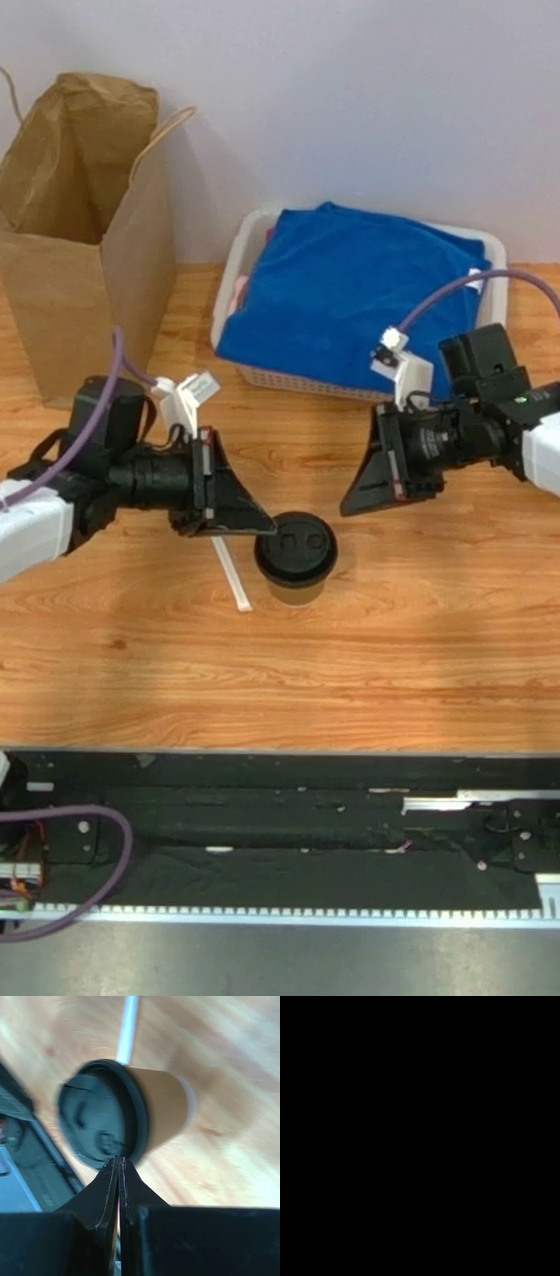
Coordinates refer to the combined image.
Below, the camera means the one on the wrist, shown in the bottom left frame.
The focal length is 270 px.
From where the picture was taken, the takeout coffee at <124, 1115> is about 180 mm away.
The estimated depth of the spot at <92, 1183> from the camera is 104 mm.
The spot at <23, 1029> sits 419 mm from the camera.
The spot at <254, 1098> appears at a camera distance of 222 mm.
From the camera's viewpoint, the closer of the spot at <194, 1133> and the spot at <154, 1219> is the spot at <154, 1219>.
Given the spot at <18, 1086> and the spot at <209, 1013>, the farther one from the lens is the spot at <209, 1013>.
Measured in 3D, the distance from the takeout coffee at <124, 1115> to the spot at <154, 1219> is 148 mm.
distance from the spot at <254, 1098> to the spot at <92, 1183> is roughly 168 mm
